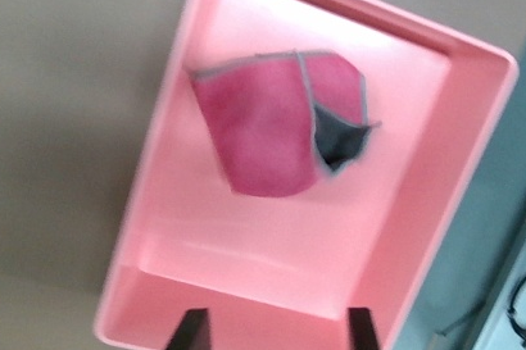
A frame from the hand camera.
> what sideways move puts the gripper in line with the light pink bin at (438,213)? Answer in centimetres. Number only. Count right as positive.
+11.8
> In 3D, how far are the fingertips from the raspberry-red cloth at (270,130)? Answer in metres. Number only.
0.279
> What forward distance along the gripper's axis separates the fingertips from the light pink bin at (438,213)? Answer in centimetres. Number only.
24.9
